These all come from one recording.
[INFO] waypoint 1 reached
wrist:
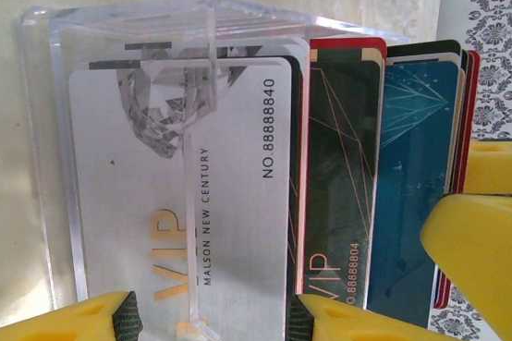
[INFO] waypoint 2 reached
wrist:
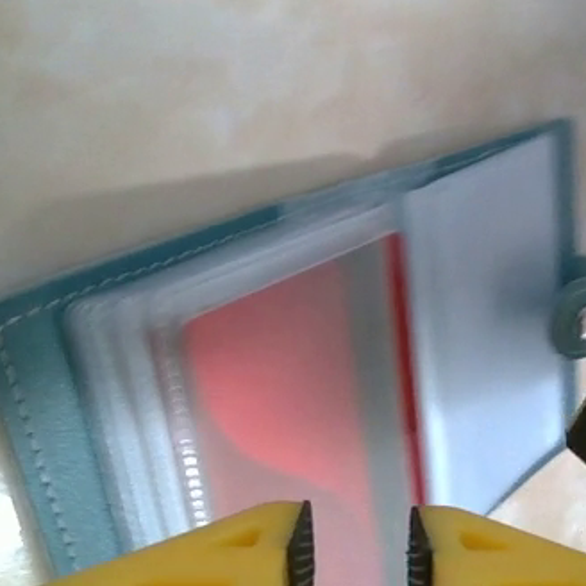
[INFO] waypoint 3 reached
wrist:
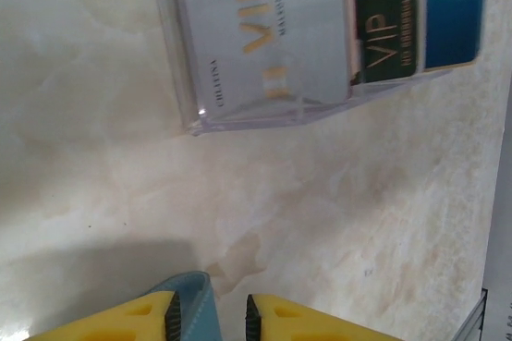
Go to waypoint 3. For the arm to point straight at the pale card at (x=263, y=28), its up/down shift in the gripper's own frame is 6.3 cm up.
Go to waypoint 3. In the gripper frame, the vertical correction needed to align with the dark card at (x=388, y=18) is 6.6 cm up.
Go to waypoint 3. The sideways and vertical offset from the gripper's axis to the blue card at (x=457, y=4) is 10.1 cm to the right and 7.1 cm up.
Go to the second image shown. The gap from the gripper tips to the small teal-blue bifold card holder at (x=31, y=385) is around 5.5 cm.
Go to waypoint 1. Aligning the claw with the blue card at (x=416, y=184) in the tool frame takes 6.2 cm to the right and 2.1 cm up.
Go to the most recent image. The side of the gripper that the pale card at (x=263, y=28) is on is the right.
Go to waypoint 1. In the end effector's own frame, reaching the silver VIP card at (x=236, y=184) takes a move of 0.6 cm to the right, 2.9 cm up and 1.4 cm forward.
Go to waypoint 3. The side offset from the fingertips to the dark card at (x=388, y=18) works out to 6.8 cm to the right.
